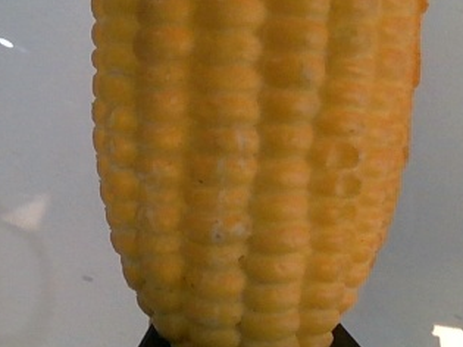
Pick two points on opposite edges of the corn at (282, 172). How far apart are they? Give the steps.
Real size: about 3.9 cm
Edge pixels: (99, 172), (402, 172)
Apparent size = 402 - 99 = 303 px
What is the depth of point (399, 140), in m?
0.07
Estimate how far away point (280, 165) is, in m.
0.07
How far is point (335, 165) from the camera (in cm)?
6.8
